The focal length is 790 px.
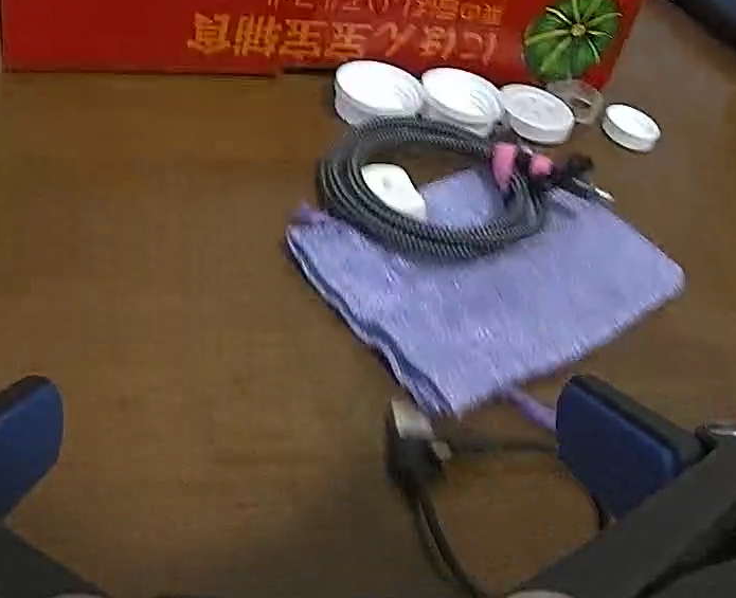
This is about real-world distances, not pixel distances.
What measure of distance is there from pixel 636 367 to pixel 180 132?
206 millimetres

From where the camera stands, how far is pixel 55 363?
0.742ft

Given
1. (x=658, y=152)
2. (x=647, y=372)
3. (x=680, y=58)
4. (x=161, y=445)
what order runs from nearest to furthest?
(x=161, y=445) < (x=647, y=372) < (x=658, y=152) < (x=680, y=58)

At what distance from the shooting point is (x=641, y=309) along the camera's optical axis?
29.9cm

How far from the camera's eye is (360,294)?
0.265 meters

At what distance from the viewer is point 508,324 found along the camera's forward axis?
0.898 feet

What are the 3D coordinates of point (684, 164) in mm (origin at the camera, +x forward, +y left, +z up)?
(399, -172, 68)

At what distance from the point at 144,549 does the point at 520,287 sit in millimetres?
165

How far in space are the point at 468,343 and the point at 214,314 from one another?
8.4 cm

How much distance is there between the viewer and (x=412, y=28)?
362 mm

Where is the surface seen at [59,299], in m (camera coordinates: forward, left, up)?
(0.244, 0.100, -0.002)

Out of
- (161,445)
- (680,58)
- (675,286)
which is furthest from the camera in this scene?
(680,58)

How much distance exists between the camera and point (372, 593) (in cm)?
20.0

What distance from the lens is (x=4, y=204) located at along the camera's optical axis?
0.873 ft

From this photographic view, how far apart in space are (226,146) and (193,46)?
57mm

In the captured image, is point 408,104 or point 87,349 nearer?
point 87,349

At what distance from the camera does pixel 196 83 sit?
0.349 meters

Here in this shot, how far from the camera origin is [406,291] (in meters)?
0.272

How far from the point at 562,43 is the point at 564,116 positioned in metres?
0.043

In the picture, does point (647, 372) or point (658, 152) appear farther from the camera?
point (658, 152)

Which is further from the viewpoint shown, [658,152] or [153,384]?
[658,152]

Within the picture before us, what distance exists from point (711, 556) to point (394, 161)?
0.271 m

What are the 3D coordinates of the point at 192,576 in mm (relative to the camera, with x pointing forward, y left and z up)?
(192, 44, -73)
